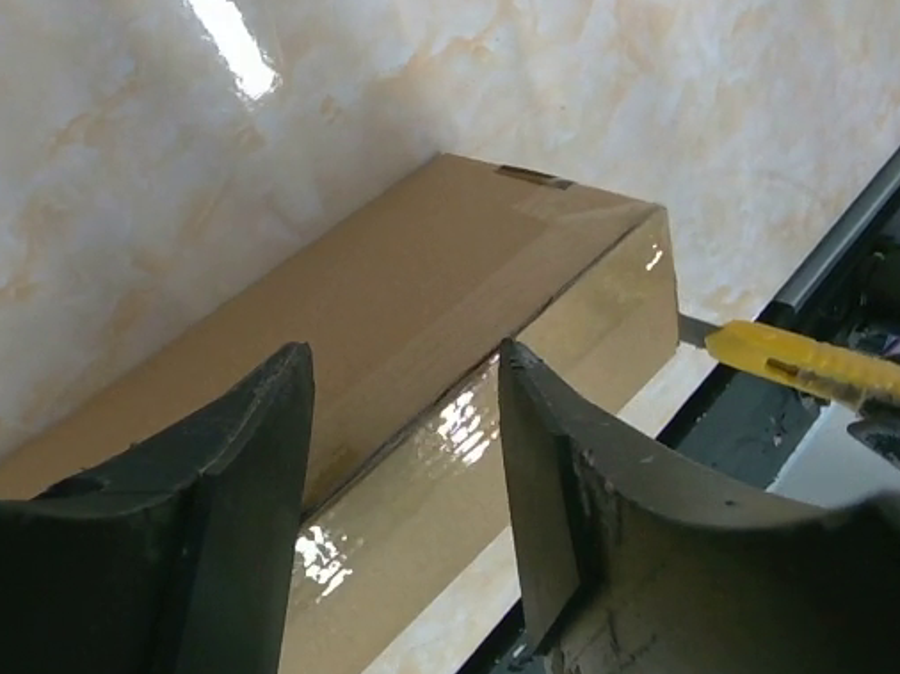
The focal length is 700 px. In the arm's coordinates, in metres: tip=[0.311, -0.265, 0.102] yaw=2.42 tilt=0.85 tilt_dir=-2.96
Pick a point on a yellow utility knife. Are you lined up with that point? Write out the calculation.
Yellow utility knife: at (829, 372)
Spot straight below the gripper: (266, 290)
Offset right in the image ~ 0.121 m
Offset up in the image ~ -0.020 m
Image right, in the arm's axes = (cos(yaw), sin(yaw)) = (cos(2.42), sin(2.42)) = (-0.751, 0.661)
Image up, in the arm's axes = (-sin(yaw), cos(yaw)) = (-0.661, -0.751)
Move = offset right * image right + offset up * image up = 0.121 * (-0.751, 0.661) + (-0.020) * (-0.661, -0.751) = (-0.078, 0.095) m
Goal = tip + move = (0.311, -0.265) + (-0.078, 0.095) = (0.233, -0.170) m
Distance to move = sqrt((-0.078)**2 + 0.095**2) = 0.123 m
Lined up (within 0.02 m)? 0.123 >= 0.02, so no
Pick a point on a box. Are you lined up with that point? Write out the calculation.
Box: at (474, 253)
Spot straight below the gripper: (266, 290)
Offset right in the image ~ 0.043 m
Offset up in the image ~ 0.014 m
Image right, in the arm's axes = (cos(yaw), sin(yaw)) = (cos(2.42), sin(2.42)) = (-0.751, 0.661)
Image up, in the arm's axes = (-sin(yaw), cos(yaw)) = (-0.661, -0.751)
Move = offset right * image right + offset up * image up = 0.043 * (-0.751, 0.661) + 0.014 * (-0.661, -0.751) = (-0.042, 0.018) m
Goal = tip + move = (0.311, -0.265) + (-0.042, 0.018) = (0.269, -0.247) m
Distance to move = sqrt((-0.042)**2 + 0.018**2) = 0.046 m
Lined up (within 0.02 m)? 0.046 >= 0.02, so no
